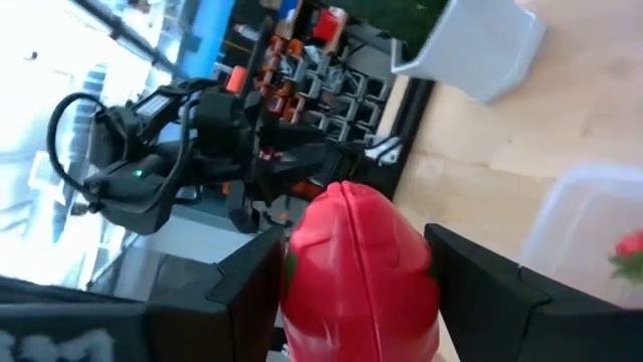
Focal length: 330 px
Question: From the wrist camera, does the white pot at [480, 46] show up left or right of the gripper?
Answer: right

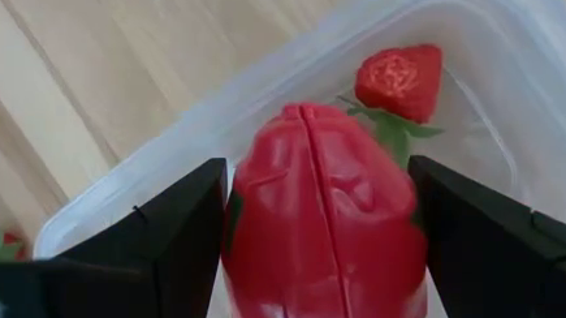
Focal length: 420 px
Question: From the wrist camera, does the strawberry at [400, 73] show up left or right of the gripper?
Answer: right

